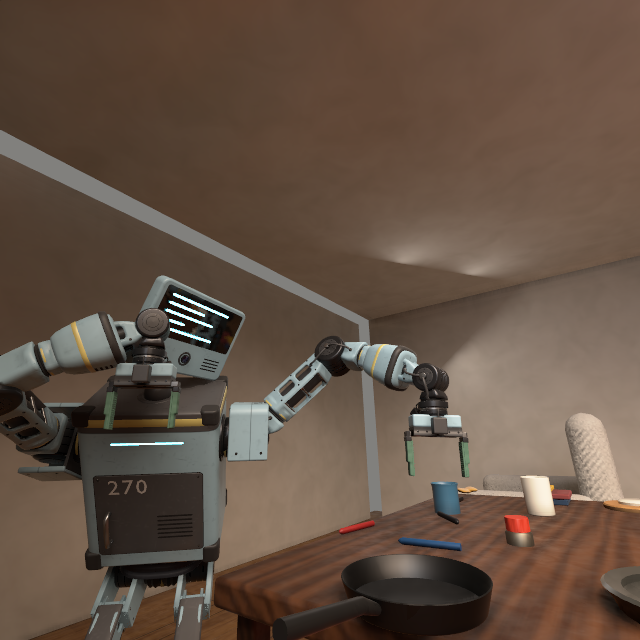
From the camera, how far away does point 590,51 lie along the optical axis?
1.938 meters

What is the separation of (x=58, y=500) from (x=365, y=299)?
397.8 centimetres

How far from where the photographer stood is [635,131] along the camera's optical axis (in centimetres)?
245.2

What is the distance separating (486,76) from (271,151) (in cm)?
139.5

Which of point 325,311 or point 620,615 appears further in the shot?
point 325,311

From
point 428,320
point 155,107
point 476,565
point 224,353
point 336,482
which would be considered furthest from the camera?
point 428,320

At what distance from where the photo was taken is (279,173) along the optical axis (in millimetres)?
2752

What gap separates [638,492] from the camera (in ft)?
11.971

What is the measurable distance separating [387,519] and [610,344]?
423.4cm

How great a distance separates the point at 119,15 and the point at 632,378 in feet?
17.321

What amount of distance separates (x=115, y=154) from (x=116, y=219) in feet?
2.307

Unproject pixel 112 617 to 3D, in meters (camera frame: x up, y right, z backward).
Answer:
(-0.773, -0.539, -0.936)

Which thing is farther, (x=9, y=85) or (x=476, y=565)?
(x=9, y=85)

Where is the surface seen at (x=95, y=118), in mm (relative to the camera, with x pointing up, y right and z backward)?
(1262, -1406, -2258)

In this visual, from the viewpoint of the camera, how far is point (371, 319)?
6034 millimetres

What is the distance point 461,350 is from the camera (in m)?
5.037

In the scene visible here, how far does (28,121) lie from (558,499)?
346.6 cm

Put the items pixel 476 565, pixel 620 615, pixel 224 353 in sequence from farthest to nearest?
pixel 224 353
pixel 476 565
pixel 620 615

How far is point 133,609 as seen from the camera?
996 mm

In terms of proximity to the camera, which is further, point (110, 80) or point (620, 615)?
point (110, 80)

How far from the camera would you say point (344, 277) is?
449.4cm

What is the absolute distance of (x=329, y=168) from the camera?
2.714 metres

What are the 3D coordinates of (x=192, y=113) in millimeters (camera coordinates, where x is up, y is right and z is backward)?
(1283, -792, -2241)
